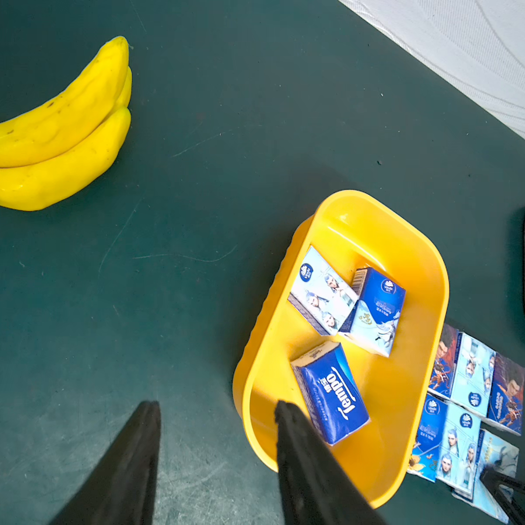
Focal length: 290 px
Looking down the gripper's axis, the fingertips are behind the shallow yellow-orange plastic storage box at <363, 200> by 9in.
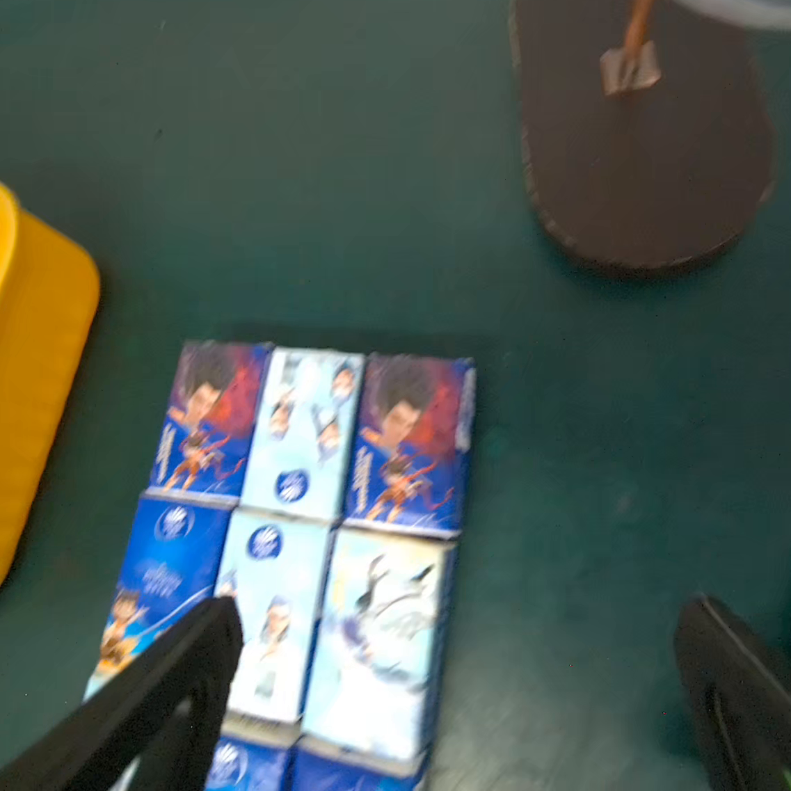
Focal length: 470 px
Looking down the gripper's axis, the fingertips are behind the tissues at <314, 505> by 4in.
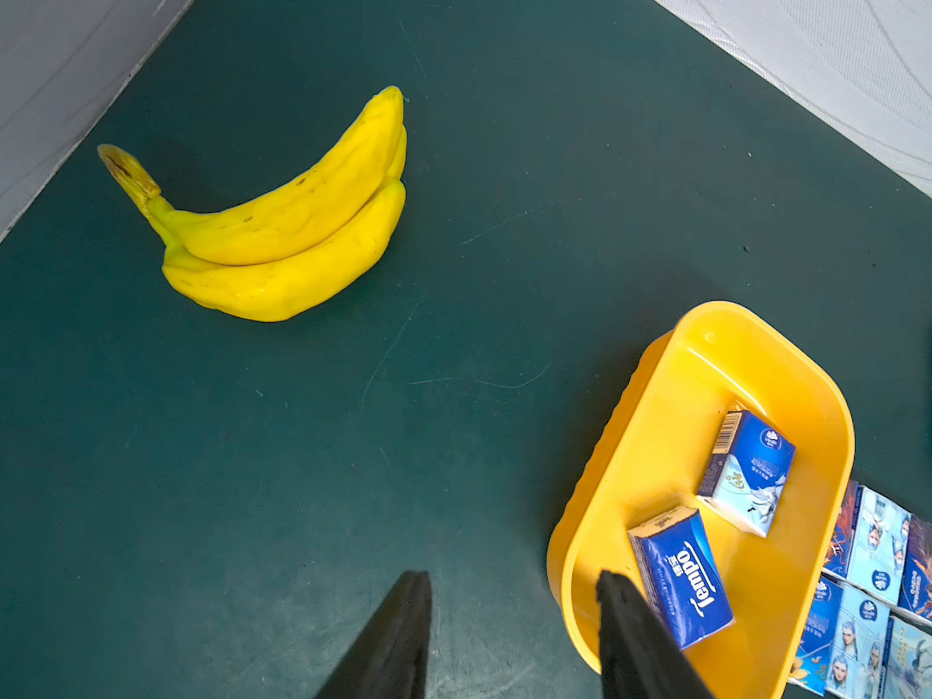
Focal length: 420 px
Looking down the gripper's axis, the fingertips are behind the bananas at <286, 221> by 7in.
